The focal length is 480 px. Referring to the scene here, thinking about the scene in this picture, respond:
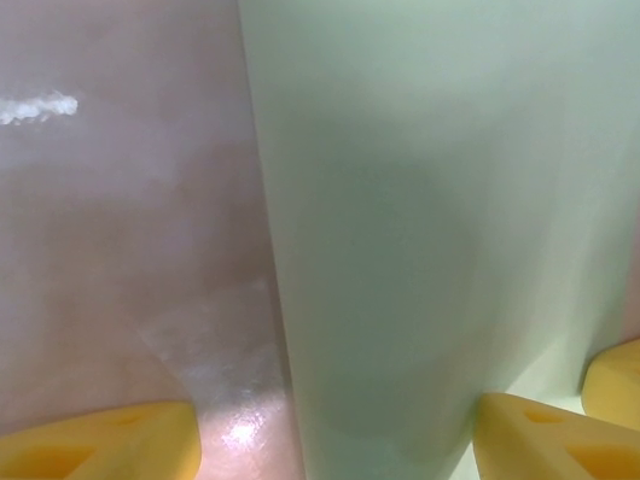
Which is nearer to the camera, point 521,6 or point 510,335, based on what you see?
point 521,6

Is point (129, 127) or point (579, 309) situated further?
point (579, 309)

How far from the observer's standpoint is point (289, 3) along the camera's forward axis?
0.207 feet

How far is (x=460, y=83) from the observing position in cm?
7.3

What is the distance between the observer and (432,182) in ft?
0.250

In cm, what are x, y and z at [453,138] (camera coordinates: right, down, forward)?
(2.1, -1.6, 7.5)

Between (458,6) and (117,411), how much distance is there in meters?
0.084

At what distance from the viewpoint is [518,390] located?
10.2 cm

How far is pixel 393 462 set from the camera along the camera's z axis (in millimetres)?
93

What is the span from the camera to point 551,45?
77 mm

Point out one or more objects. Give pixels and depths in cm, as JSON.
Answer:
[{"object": "paper", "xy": [457, 187], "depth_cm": 7.8}]

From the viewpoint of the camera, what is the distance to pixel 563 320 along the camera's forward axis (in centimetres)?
10.0

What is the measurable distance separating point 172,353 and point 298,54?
5.2cm

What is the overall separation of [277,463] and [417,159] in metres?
0.065

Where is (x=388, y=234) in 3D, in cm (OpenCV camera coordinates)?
(1.1, -0.1, 7.6)

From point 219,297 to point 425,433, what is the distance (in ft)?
0.161

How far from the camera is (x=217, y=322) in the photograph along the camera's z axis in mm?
80
